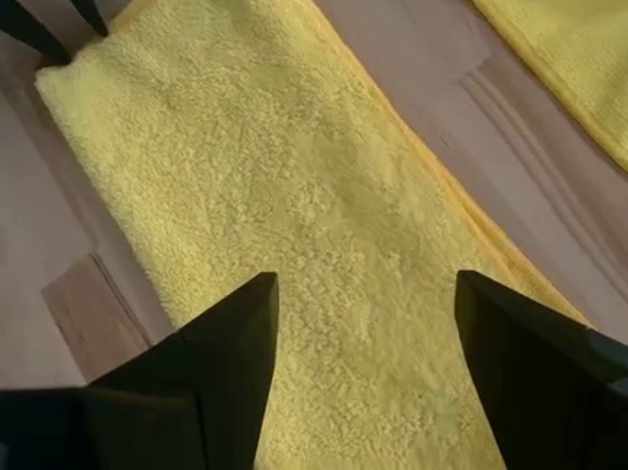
1. Relative to my fingertips, how far to the side is the fluffy yellow towel at (259,167) (millimeters)? Tell me briefly.
Looks like 45 mm left.
2. How far in front of the end effector tip, along its axis, is the fluffy yellow towel at (259,167) (millimeters)? Tell me briefly.
Still 140 mm.
